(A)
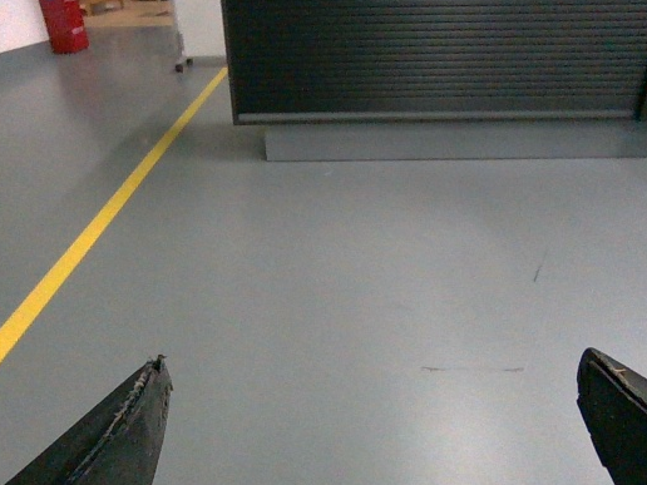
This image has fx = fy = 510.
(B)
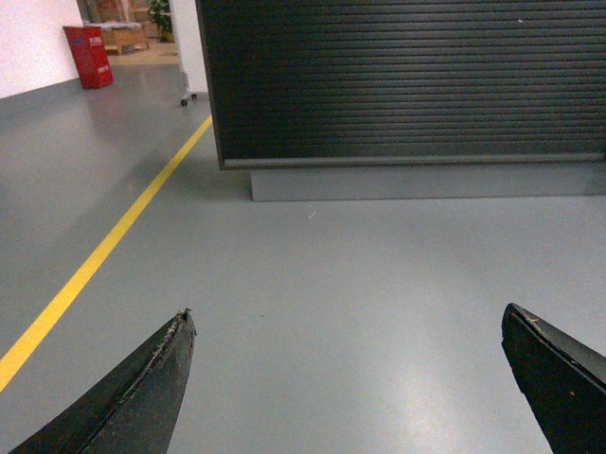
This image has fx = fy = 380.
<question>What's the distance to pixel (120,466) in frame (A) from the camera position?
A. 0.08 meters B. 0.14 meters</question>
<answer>A.</answer>
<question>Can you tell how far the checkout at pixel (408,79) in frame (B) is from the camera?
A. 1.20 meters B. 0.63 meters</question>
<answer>A.</answer>
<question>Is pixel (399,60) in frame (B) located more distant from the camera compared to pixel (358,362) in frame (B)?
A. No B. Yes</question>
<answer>B.</answer>
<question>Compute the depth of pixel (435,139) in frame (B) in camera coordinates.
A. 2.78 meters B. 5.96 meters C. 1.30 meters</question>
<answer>C.</answer>
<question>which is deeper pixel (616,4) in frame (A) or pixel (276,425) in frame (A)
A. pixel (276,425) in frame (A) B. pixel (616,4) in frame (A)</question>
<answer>B.</answer>
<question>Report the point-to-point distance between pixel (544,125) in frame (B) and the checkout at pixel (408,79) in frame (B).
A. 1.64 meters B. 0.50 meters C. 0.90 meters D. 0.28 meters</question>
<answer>B.</answer>
